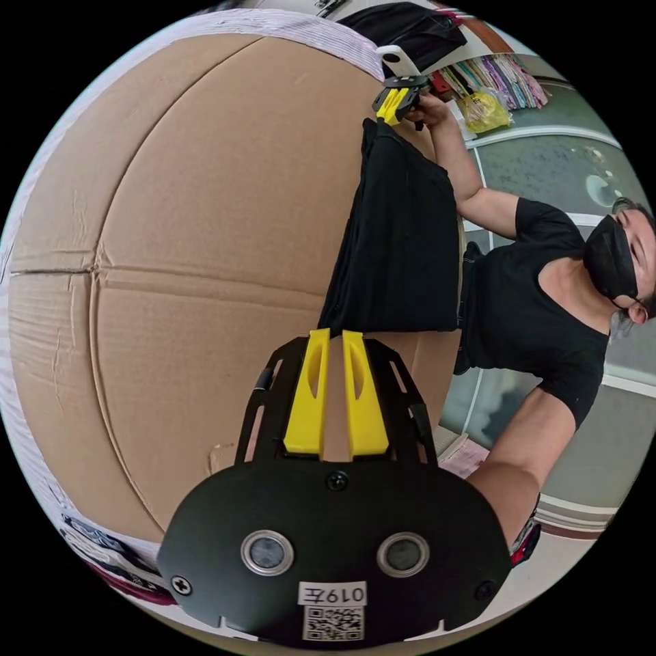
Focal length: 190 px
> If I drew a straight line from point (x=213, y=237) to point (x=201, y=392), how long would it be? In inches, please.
7.7 in
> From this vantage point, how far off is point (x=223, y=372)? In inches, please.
About 8.8 in from the camera.
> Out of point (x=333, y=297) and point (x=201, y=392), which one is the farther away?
Probably point (x=333, y=297).
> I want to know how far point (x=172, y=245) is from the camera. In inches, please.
The camera is 6.6 in from point (x=172, y=245).
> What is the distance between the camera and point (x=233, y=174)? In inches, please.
Looks like 7.2 in.
